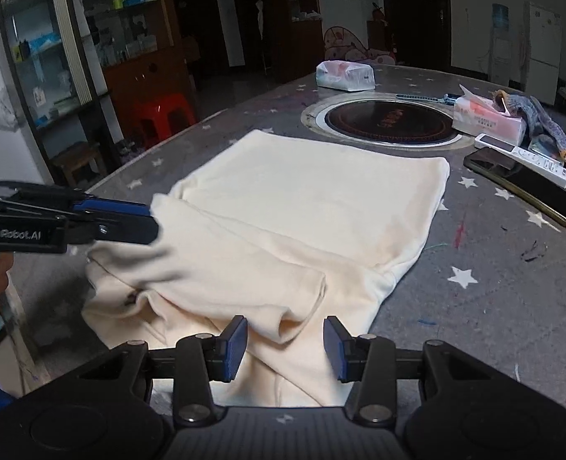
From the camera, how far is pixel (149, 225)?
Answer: 19.5 cm
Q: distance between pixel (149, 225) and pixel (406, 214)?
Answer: 21.8 cm
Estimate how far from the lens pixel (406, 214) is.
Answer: 27.0 cm
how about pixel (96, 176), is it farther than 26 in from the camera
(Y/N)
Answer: Y
